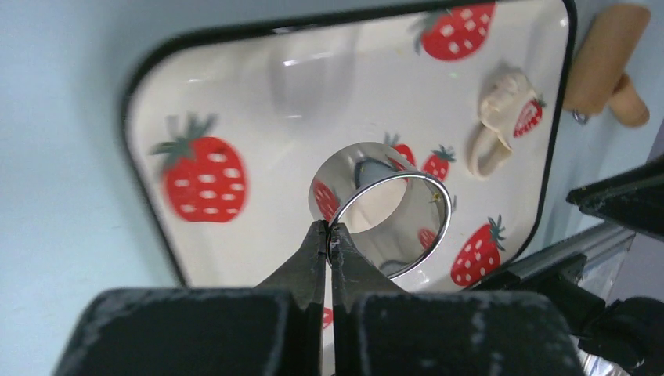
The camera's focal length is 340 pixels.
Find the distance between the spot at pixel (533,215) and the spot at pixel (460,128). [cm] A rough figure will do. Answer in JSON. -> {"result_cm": 17}
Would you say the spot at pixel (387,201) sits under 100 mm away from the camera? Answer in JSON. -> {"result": false}
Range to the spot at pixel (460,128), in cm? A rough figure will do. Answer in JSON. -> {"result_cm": 27}
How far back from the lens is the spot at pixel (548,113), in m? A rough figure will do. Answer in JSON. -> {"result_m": 0.32}
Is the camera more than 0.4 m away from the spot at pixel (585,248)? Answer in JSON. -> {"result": true}
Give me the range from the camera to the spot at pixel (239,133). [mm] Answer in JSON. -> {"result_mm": 181}
